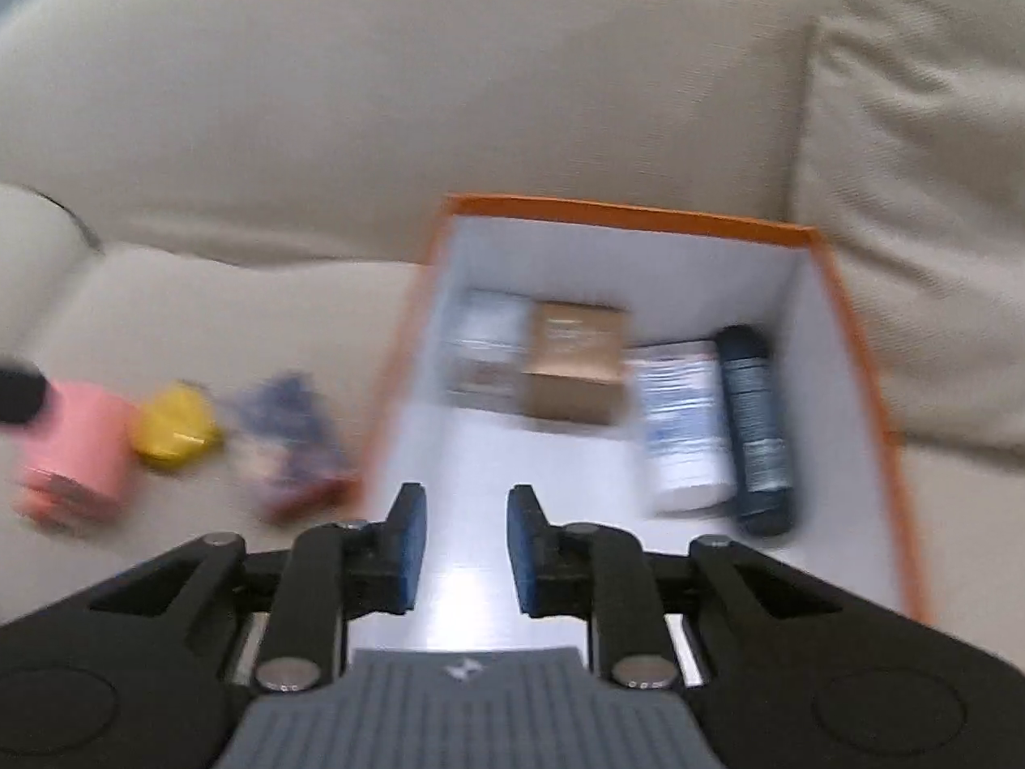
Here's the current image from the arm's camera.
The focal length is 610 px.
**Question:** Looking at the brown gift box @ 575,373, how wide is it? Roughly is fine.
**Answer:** 59 mm

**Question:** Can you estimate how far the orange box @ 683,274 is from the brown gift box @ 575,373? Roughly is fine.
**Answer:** 91 mm

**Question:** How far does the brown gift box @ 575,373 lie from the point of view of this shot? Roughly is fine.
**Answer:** 347 mm

